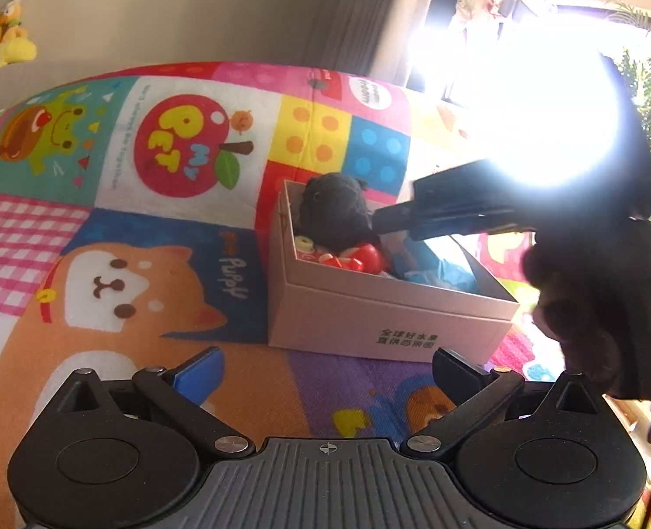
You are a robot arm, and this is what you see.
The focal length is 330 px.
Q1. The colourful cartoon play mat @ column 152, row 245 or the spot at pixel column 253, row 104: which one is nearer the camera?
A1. colourful cartoon play mat @ column 152, row 245

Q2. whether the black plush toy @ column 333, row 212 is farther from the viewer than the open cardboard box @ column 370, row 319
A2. yes

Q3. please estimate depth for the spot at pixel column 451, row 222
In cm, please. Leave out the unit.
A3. 17

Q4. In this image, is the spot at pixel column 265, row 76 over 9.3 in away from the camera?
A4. yes

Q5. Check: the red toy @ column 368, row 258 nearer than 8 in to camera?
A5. no

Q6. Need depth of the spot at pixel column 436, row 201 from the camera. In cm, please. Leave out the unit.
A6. 16

